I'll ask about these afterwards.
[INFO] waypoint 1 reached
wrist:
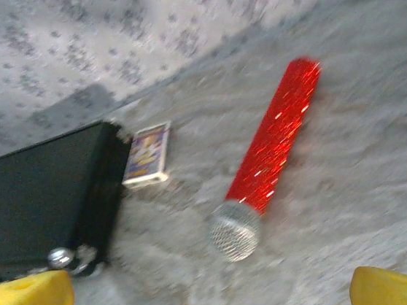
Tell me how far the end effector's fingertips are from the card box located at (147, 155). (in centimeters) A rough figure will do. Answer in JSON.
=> {"value_cm": 31}
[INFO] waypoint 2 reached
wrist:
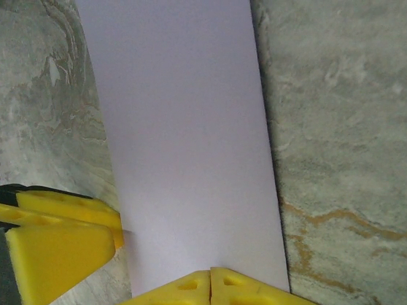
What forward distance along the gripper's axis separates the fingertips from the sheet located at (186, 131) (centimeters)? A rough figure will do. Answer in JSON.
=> {"value_cm": 2}
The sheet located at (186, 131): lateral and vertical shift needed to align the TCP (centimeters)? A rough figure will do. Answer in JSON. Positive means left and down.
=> {"left_cm": 1, "down_cm": -5}
